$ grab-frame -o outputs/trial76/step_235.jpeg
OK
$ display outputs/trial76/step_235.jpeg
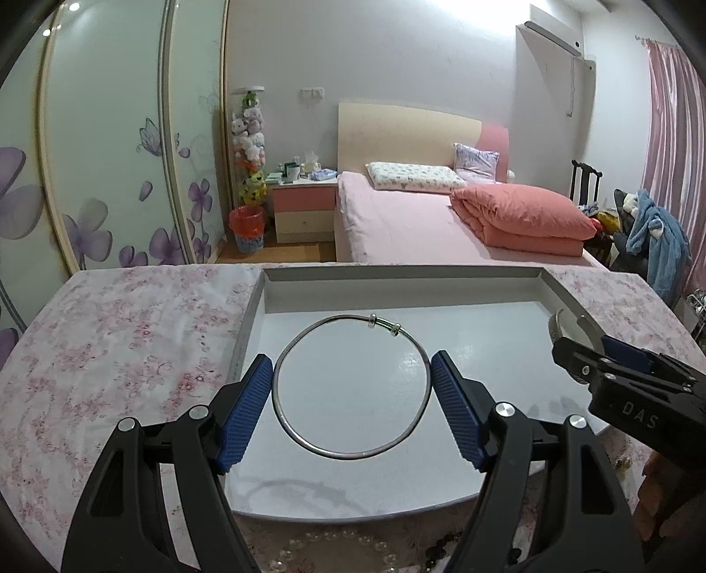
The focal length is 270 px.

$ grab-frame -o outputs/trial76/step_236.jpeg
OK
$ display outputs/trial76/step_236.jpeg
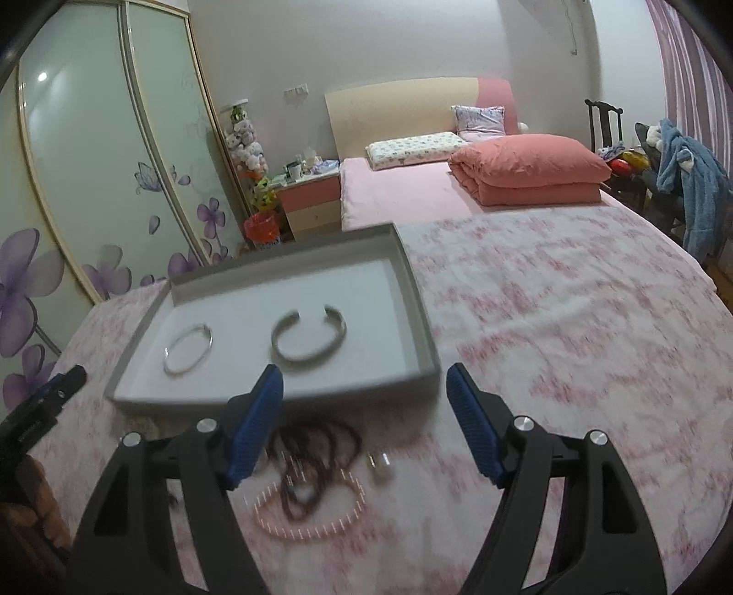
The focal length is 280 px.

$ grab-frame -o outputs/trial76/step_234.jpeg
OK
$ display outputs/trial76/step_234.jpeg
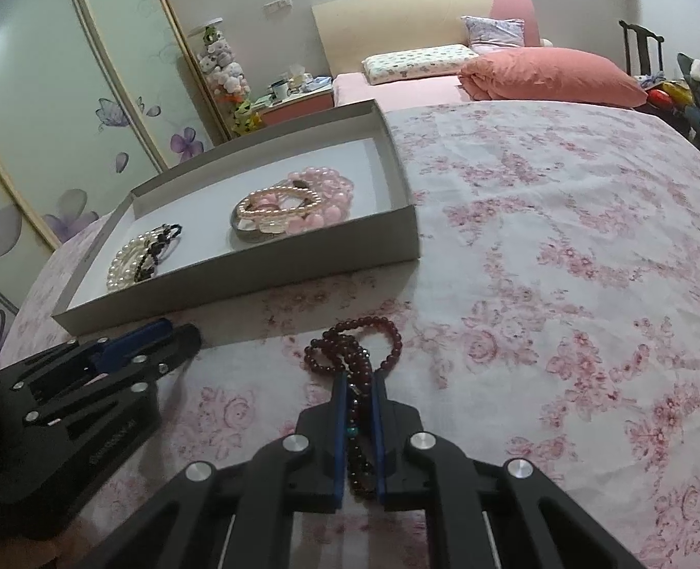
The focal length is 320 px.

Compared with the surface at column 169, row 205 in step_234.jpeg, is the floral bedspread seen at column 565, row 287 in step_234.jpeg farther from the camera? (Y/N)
N.
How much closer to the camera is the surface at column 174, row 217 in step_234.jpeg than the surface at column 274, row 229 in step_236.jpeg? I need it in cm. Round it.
165 centimetres.
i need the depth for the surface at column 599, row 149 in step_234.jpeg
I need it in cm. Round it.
21 centimetres.
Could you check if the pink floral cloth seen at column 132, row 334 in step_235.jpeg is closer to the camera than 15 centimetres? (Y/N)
N.
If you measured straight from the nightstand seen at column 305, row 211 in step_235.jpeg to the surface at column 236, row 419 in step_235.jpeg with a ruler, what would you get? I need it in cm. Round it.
188 centimetres.
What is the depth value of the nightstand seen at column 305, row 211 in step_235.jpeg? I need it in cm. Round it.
184 centimetres.
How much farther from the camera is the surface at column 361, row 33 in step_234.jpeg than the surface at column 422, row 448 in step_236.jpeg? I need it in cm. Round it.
139 centimetres.
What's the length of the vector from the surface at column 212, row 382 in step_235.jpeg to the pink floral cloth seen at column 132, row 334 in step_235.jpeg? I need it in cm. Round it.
12 centimetres.
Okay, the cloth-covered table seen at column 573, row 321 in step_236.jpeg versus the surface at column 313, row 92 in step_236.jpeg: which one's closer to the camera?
The cloth-covered table seen at column 573, row 321 in step_236.jpeg.
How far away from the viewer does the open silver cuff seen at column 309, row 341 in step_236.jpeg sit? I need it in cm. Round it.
24 centimetres.
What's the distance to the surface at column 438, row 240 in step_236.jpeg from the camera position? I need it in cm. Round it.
33 centimetres.
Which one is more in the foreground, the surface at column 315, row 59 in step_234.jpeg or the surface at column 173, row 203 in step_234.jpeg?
The surface at column 173, row 203 in step_234.jpeg.
